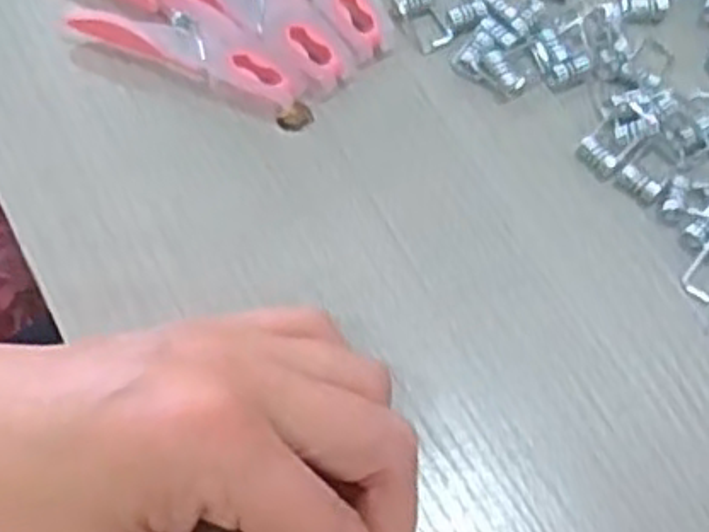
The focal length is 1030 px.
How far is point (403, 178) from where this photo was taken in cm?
32.8

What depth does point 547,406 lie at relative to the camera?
0.29m

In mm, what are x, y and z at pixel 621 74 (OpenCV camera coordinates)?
(89, -64, 342)

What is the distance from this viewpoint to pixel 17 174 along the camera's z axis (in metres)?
0.33

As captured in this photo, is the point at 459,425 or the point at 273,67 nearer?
the point at 459,425

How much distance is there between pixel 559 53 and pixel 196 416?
18.8 centimetres

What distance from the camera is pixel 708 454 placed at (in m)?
0.29

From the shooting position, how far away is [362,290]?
30.7cm

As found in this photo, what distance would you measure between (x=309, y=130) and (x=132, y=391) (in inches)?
5.07

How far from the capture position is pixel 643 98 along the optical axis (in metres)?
0.34

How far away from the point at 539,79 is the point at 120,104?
0.14 m

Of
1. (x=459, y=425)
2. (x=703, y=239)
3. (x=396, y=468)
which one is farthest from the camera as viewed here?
(x=703, y=239)

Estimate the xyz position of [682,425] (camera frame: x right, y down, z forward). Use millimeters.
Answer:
(93, 45, 292)

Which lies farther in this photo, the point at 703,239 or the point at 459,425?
the point at 703,239

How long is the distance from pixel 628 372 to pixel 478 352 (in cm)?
4.3

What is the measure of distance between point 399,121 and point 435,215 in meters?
0.04

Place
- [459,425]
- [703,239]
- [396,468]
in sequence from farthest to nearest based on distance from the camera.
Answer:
[703,239] → [459,425] → [396,468]

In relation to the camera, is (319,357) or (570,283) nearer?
(319,357)

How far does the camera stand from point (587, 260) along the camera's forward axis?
31.6 centimetres

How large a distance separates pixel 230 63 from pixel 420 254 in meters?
0.09

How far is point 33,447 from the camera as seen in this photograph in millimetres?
229

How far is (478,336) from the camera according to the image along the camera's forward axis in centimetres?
30.3

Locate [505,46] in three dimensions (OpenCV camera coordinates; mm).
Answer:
(50, -73, 343)
